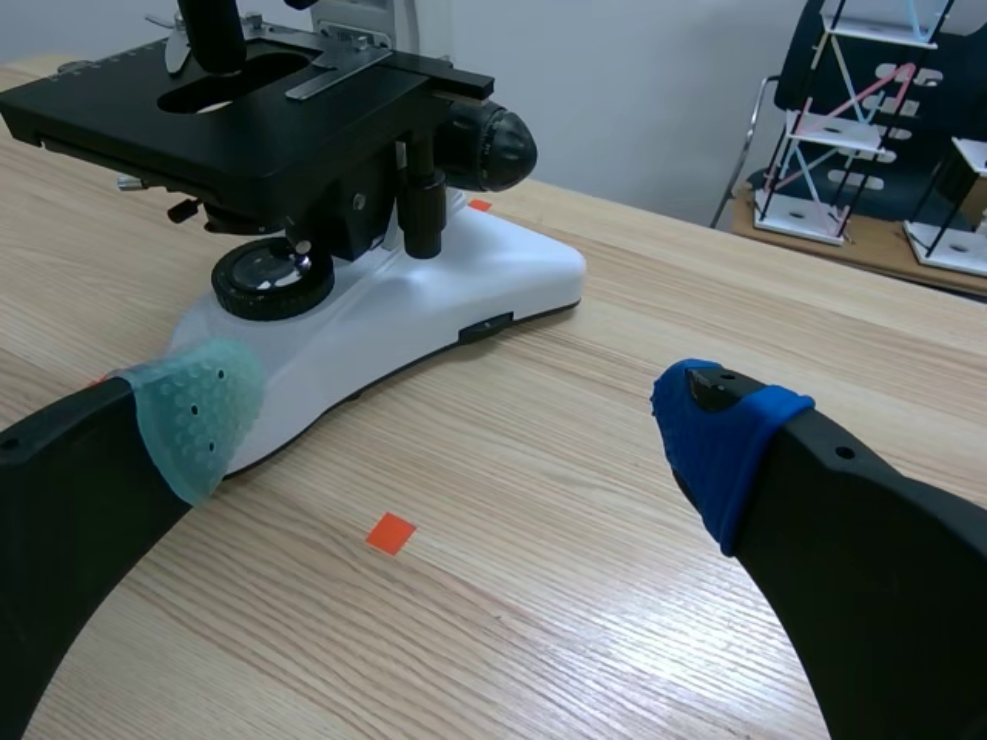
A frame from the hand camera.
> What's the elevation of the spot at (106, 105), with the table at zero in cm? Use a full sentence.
The spot at (106, 105) is 18.5 cm above the table.
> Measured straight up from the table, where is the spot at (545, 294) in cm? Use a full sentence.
Measured up from the table, the spot at (545, 294) is at 2.6 cm.
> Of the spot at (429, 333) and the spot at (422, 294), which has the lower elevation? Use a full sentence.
The one that's lower is the spot at (429, 333).
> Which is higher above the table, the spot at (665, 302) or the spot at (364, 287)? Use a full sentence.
Of the spot at (665, 302) and the spot at (364, 287), the spot at (364, 287) is higher.
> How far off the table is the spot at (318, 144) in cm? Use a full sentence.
Relative to the table, the height of the spot at (318, 144) is 18.4 cm.
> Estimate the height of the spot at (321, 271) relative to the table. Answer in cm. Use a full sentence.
The spot at (321, 271) is 8.6 cm above the table.
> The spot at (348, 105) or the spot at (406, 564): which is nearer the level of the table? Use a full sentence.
The one that's lower is the spot at (406, 564).
